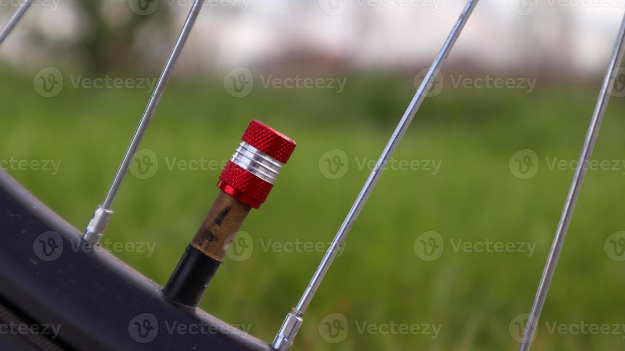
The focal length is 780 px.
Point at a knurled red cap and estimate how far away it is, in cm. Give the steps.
Pixel: (246, 177)
Opposite edges: (236, 198), (275, 130)
Span in the image = sqrt((275 - 236)^2 + (198 - 130)^2) = 78 px
True span ≈ 1.6 cm
Distance = focal length * true span / span in the image = 780 * 1.6 / 78 = 16.0 cm
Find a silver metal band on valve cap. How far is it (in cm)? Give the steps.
Pixel: (257, 162)
Opposite edges: (235, 150), (277, 174)
Span in the image = sqrt((277 - 235)^2 + (174 - 150)^2) = 48 px
True span ≈ 1.0 cm
Distance = focal length * true span / span in the image = 780 * 1.0 / 48 = 16.2 cm
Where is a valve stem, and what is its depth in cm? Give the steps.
Pixel: (230, 209)
Opposite edges: (176, 301), (275, 131)
Span in the image = sqrt((275 - 176)^2 + (301 - 131)^2) = 197 px
True span ≈ 4.1 cm
Distance = focal length * true span / span in the image = 780 * 4.1 / 197 = 16.2 cm
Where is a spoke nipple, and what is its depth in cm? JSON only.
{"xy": [97, 225], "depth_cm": 16.3}
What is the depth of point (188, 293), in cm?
16.3
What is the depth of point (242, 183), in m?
0.162
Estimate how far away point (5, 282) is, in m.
0.155
